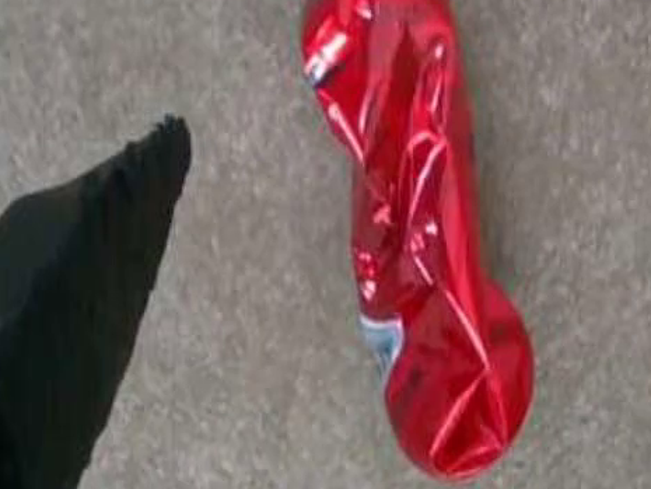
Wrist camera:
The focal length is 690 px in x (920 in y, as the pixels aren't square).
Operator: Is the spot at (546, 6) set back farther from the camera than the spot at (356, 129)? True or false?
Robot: true
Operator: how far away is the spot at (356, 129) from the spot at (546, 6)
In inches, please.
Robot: 4
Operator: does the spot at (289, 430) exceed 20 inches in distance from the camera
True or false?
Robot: false
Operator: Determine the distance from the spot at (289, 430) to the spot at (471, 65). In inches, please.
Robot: 5
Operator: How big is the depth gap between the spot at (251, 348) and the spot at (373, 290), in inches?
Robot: 2
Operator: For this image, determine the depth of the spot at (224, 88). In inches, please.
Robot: 11
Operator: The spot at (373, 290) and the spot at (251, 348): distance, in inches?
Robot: 3
